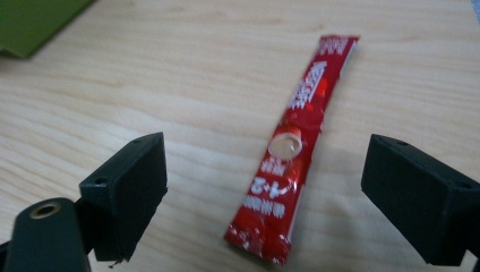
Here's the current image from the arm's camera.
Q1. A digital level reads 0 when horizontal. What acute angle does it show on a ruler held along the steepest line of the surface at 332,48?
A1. 11°

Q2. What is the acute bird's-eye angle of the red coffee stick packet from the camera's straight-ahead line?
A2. 29°

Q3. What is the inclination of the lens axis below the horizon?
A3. 57°

